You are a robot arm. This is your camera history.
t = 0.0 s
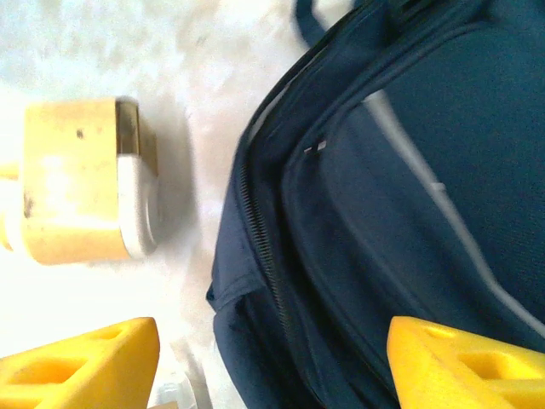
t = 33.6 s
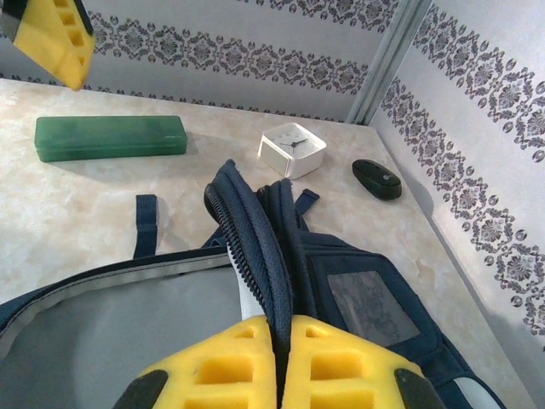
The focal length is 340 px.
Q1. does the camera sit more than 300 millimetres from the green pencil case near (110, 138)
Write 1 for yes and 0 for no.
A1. 1

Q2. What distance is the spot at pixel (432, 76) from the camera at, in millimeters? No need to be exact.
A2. approximately 574 millimetres

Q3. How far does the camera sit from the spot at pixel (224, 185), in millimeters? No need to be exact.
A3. approximately 108 millimetres

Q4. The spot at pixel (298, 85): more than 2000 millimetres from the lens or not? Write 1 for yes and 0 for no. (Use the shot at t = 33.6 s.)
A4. 0

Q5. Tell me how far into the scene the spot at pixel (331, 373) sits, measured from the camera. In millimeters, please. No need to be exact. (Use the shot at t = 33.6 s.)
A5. approximately 72 millimetres

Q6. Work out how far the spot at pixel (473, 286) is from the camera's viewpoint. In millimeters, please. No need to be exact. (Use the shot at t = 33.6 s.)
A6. approximately 465 millimetres

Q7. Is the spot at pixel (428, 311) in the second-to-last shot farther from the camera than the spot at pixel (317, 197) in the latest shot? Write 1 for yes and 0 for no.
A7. 0

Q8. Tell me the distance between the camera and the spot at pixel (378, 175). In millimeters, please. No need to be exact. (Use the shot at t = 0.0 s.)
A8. approximately 170 millimetres

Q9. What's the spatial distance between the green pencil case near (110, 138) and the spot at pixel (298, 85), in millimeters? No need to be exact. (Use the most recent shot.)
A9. approximately 397 millimetres

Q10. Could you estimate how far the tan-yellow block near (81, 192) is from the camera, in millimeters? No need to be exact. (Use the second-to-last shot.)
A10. approximately 166 millimetres

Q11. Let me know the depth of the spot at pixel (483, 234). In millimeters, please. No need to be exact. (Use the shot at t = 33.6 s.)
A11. approximately 459 millimetres

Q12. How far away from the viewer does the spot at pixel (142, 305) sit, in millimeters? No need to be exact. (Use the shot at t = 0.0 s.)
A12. approximately 203 millimetres

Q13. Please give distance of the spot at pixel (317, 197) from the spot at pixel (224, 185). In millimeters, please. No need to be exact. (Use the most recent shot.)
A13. approximately 415 millimetres

